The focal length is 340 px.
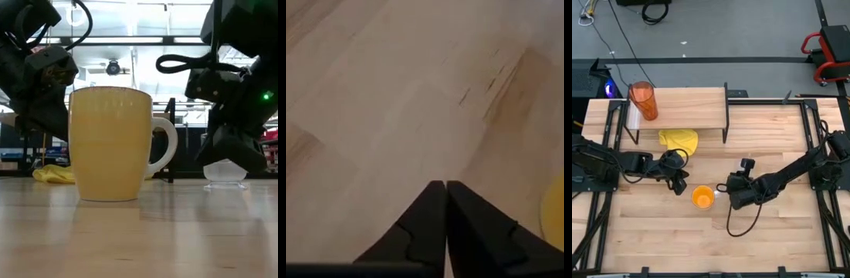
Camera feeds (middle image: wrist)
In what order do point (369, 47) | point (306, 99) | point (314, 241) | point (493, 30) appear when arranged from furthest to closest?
point (493, 30) > point (369, 47) > point (306, 99) > point (314, 241)

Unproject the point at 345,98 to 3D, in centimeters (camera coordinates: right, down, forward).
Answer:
(-4.1, -2.1, 17.9)

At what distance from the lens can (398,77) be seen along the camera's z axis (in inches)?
7.64

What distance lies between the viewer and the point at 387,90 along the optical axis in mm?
189

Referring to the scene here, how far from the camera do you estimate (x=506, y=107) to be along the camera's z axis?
212 millimetres

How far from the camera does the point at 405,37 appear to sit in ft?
0.672

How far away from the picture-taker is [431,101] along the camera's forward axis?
196 millimetres

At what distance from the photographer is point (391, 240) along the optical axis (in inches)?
2.66

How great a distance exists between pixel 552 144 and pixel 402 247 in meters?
0.172

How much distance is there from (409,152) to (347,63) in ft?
0.195

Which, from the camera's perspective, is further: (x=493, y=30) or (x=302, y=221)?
(x=493, y=30)

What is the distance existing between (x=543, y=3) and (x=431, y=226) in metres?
0.235

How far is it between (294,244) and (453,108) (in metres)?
0.109

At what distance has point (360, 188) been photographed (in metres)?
0.165

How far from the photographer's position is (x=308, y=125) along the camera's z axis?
167mm

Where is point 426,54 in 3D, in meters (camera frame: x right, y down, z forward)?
(0.001, -0.050, 0.206)

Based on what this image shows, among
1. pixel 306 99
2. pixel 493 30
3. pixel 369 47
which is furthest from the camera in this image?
pixel 493 30

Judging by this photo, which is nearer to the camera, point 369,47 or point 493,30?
point 369,47

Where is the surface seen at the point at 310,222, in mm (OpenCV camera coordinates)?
(-51, 37, 153)

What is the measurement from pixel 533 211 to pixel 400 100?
0.318 ft

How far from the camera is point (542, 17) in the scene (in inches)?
9.91

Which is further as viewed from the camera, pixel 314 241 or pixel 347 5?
pixel 347 5

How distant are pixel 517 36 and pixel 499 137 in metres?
0.079
